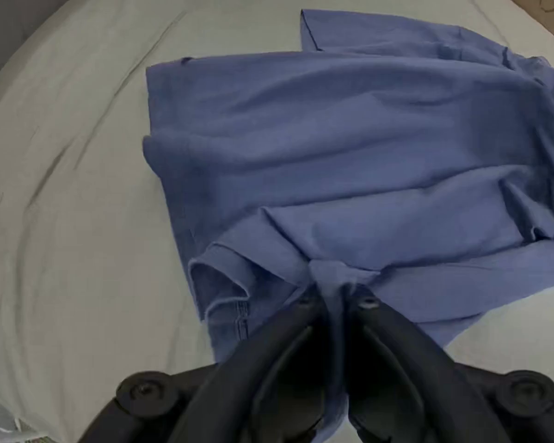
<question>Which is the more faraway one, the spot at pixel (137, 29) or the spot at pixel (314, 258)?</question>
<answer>The spot at pixel (137, 29).</answer>
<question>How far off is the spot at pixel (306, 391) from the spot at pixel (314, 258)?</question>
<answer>2.4 inches.</answer>
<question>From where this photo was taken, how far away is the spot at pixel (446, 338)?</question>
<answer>4.6 inches.</answer>
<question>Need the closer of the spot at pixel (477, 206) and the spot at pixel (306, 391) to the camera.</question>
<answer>The spot at pixel (306, 391).</answer>
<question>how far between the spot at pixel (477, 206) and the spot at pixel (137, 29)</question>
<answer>16.3 inches.</answer>
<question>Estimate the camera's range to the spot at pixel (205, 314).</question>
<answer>4.9 inches.</answer>
